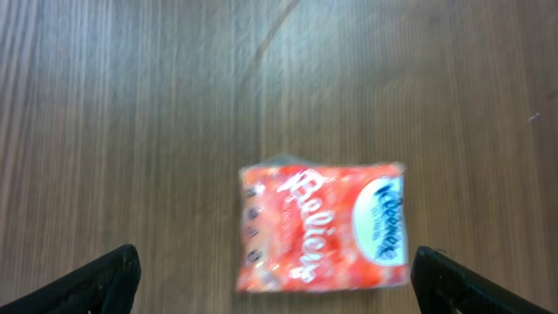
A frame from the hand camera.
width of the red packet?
Roughly 65 mm.
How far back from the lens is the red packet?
Roughly 110 mm.
